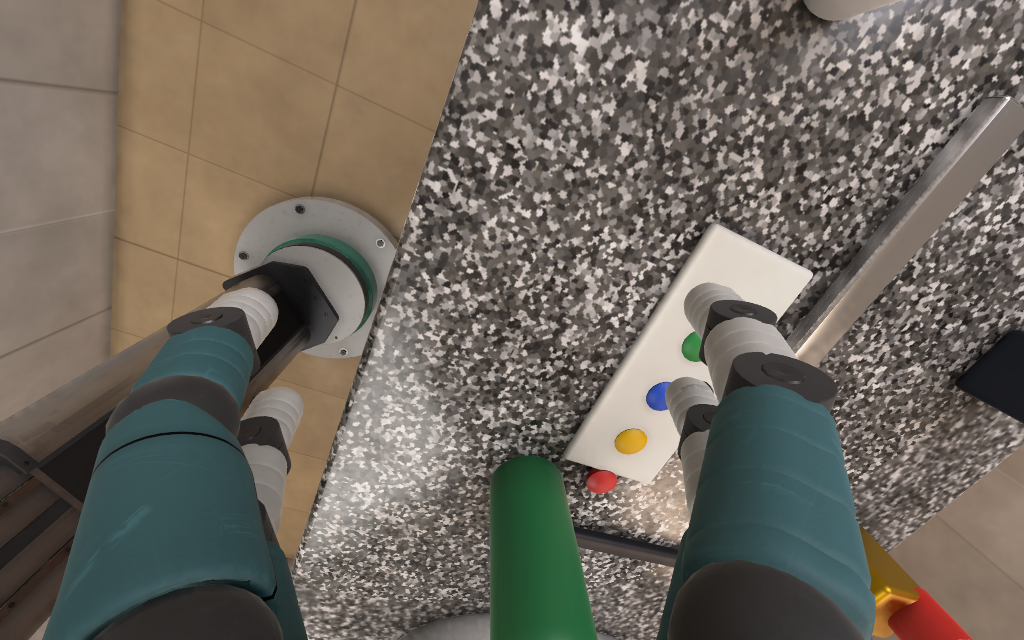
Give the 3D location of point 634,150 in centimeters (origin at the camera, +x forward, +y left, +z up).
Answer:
(23.9, -7.5, 10.4)

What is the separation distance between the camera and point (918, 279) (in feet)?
0.943

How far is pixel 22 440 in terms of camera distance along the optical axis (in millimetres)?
455

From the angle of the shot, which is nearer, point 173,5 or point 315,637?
point 315,637

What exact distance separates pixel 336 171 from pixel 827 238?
1.070m

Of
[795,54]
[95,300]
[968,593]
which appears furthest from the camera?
[968,593]

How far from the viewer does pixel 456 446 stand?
0.332 m

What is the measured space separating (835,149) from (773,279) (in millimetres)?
86

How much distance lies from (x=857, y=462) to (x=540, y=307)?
13.68 inches

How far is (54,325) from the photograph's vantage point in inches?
38.93

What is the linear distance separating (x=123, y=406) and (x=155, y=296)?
4.779 feet

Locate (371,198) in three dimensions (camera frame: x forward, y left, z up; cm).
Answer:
(105.7, 38.2, 33.0)

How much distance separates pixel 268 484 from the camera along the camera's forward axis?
0.101m

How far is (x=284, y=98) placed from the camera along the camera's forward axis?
948 millimetres

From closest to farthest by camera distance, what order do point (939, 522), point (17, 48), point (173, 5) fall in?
point (17, 48)
point (173, 5)
point (939, 522)

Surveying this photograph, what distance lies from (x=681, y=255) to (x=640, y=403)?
4.75 inches

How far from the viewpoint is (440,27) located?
905 millimetres

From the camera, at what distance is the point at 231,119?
0.961 m

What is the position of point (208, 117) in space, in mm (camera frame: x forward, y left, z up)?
(957, 747, 498)

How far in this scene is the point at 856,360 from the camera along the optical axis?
31.6 cm

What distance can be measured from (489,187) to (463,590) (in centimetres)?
41.3

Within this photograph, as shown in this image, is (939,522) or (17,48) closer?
(17,48)

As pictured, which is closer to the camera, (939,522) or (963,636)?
(963,636)
